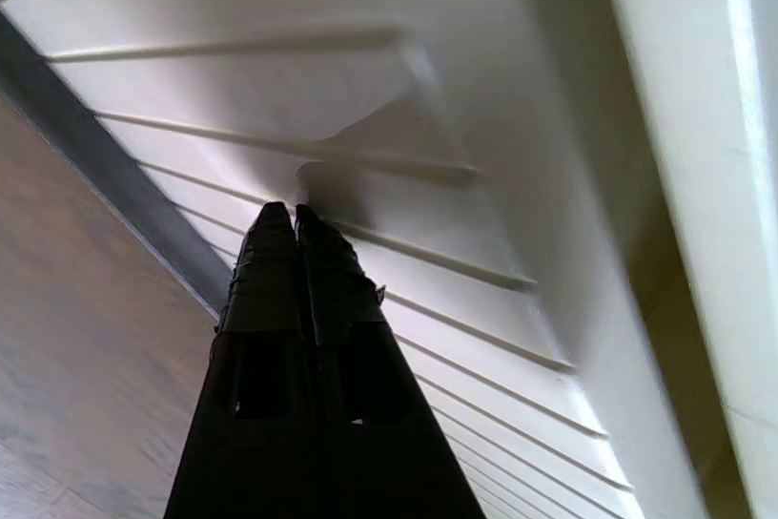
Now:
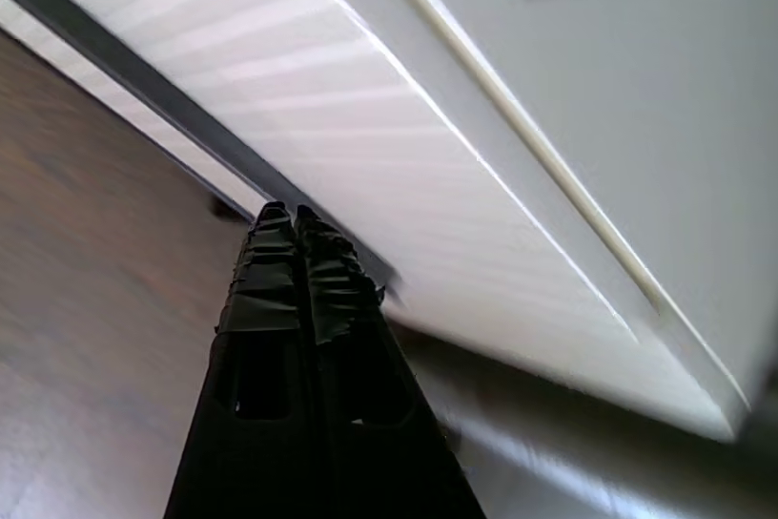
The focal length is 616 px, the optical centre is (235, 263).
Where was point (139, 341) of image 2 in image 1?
[144, 432]
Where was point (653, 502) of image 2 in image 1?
out of view
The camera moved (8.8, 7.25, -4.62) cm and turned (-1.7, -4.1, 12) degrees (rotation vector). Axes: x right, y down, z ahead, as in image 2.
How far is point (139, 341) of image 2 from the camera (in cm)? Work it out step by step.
Match in image 1: (144, 432)
Lens distortion: small
Without the rotation = (144, 432) rotated by (1.7, 4.1, -12) degrees = (223, 422)
Shift in x = 223 − 139 = 84 px
Pixels from centre = 223 − 235 = -12 px
Depth = (focal length × move right − pixels from centre × move ahead) ÷ shift = (616 × 8.8 − (-12) × (-4.62)) ÷ 84 = (5420.8 − 55.44) ÷ 84 = 5365.36 ÷ 84 = 63.9 cm
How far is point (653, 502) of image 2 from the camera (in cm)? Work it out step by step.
Match in image 1: out of view, so can't triangulate
Depth by eye ≈ 57.7 cm
